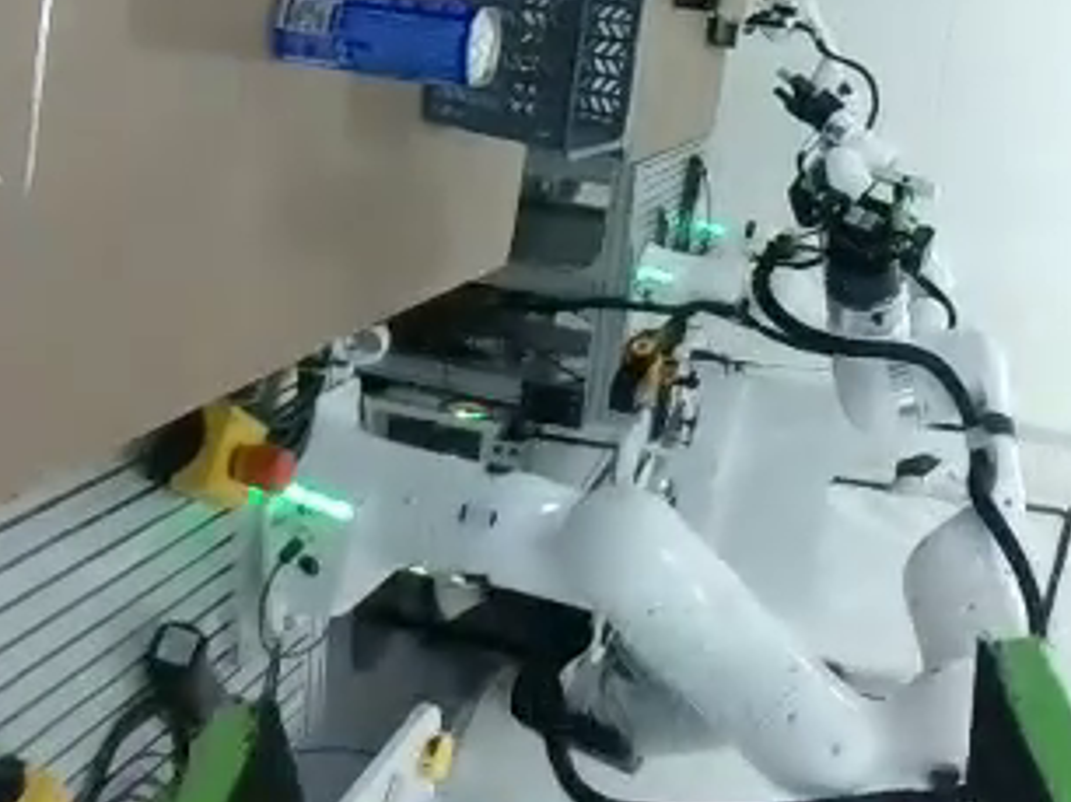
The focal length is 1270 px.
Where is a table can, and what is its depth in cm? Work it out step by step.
Location: (383, 29)
Edge pixels: (270, 21), (500, 47)
Size in pixels = sqrt((500 - 270)**2 + (47 - 21)**2) = 231 px
True size ~ 14.3 cm
Depth = focal length * true size / size in pixels = 1270 * 14.3 / 231 = 78.6 cm
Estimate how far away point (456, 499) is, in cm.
112.9
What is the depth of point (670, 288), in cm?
285.5
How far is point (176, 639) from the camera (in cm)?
100.3
